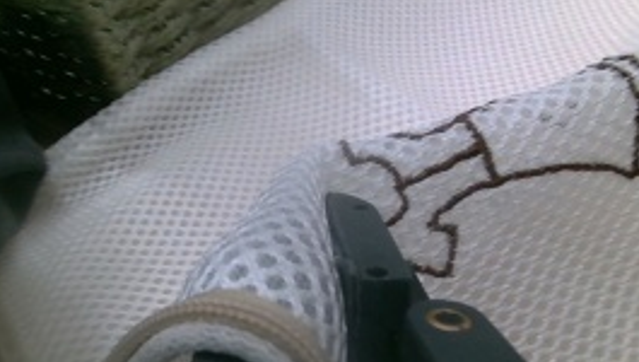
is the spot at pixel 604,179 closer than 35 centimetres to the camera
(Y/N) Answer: Y
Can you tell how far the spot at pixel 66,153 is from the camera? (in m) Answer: approximately 0.185 metres
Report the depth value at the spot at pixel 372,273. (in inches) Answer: approximately 3.2 inches
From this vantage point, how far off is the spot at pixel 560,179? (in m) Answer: approximately 0.181 metres
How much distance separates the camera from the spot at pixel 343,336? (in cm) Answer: approximately 8.1 centimetres
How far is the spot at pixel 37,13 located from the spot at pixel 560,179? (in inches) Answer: approximately 7.9 inches
